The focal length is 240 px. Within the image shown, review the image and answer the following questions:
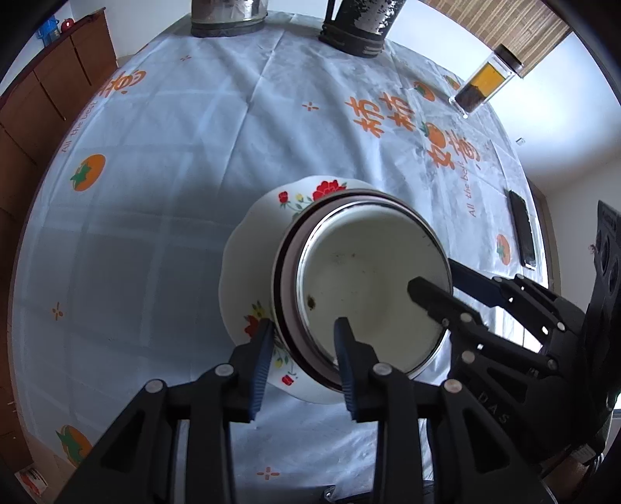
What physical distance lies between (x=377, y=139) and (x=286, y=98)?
0.427 ft

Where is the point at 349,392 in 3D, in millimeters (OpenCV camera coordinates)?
(17, 47, 77)

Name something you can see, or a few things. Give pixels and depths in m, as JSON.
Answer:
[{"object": "white enamel bowl", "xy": [369, 287], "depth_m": 0.170}, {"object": "white scalloped plate", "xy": [248, 248], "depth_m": 0.161}]

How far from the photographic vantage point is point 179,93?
22.3 cm

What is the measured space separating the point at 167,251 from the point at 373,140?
26.6cm

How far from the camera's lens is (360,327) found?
6.43 inches

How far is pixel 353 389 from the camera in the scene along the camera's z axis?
0.235 feet

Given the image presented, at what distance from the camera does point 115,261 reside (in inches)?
6.79

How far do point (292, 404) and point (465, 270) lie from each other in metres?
0.177

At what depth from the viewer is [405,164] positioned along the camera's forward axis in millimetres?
267

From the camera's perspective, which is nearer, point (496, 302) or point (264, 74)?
point (496, 302)

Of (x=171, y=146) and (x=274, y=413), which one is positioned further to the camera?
(x=171, y=146)

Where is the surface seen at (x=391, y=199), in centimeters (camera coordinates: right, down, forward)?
(5.6, -4.2, 13.9)

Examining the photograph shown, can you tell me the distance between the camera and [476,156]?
325mm

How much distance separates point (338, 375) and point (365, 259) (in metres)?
0.088

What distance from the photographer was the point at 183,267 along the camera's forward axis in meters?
0.187

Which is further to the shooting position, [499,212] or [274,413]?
[499,212]

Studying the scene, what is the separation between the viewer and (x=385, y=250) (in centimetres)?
16.1
